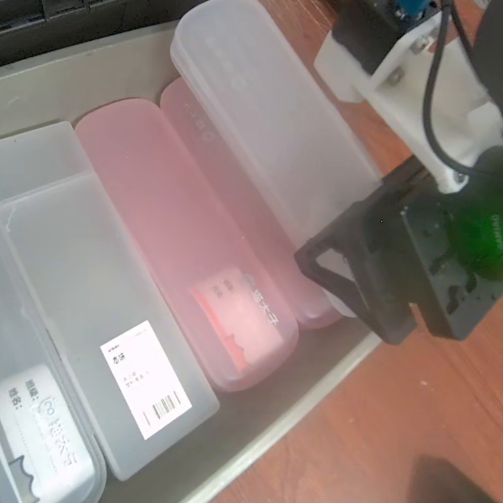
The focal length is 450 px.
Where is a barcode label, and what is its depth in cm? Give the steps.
Position in the image: (138, 363)
Opposite edges: (121, 392), (172, 367)
Apparent span = sqrt((172 - 121)^2 + (392 - 367)^2) = 57 px
Real span: about 3.2 cm
Distance = focal length * real span / apparent span = 450 * 3.2 / 57 = 25.3 cm
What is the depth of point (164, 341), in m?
0.28
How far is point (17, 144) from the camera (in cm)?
30.1
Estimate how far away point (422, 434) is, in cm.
33.3
